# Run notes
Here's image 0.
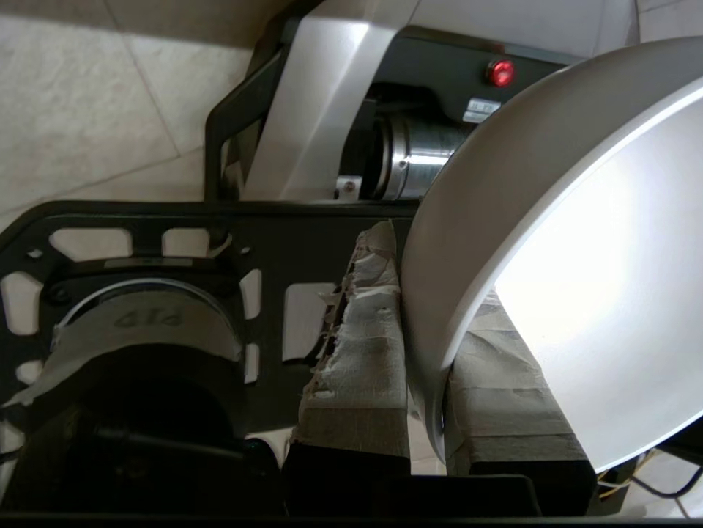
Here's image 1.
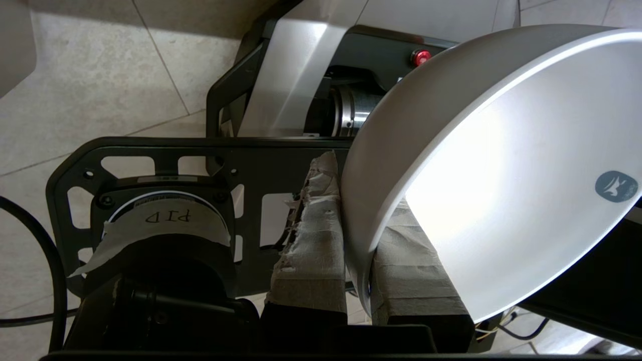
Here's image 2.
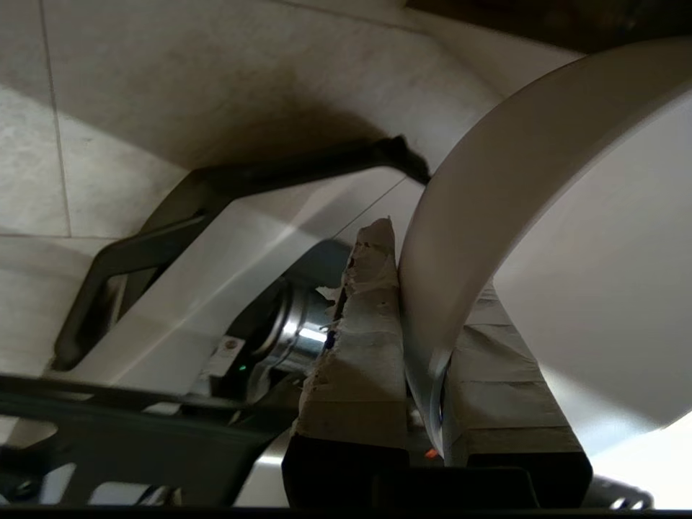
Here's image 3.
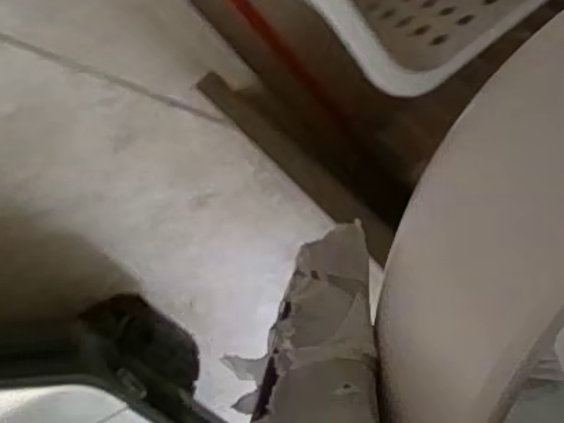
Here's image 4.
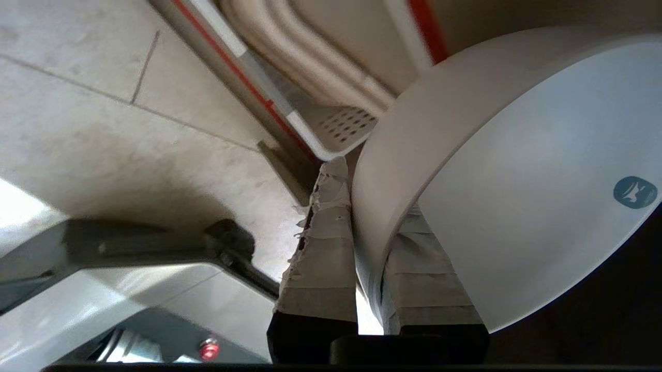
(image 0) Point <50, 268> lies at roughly 0.24 m from the camera.
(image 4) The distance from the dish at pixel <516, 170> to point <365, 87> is 0.16 m.
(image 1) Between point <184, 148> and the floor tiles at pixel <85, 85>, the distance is 0.48 m.
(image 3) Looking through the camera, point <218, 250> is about 0.73 m away.
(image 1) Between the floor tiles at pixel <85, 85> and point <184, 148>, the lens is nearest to point <184, 148>.
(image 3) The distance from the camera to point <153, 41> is 0.65 m.
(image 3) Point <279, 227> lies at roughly 0.74 m from the camera.
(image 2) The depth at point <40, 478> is 0.25 m.
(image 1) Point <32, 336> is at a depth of 0.87 m.
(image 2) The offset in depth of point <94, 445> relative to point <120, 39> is -0.28 m.
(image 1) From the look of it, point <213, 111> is 0.46 m from the camera.
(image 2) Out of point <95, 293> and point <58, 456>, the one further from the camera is point <95, 293>.
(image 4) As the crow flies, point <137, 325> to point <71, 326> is 0.07 m.
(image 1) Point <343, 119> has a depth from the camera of 0.55 m.
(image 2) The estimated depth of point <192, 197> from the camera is 0.50 m.
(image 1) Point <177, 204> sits 0.22 m from the camera.
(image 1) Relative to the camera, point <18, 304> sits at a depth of 0.78 m.
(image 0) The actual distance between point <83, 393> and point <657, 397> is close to 0.22 m.
